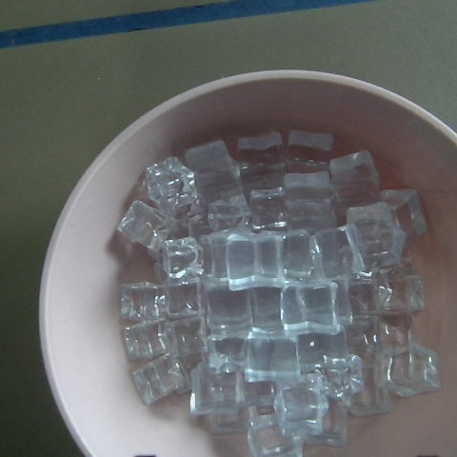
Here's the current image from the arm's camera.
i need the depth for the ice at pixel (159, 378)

Approximately 9.1 inches.

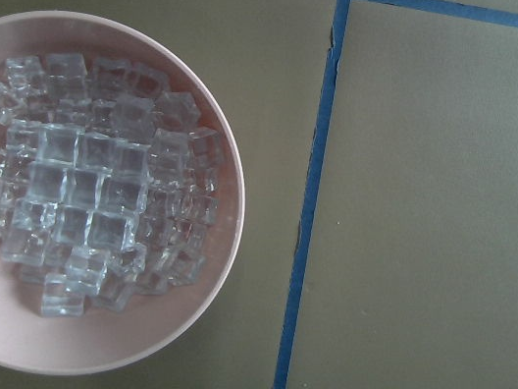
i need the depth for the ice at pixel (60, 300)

Approximately 11.7 inches.

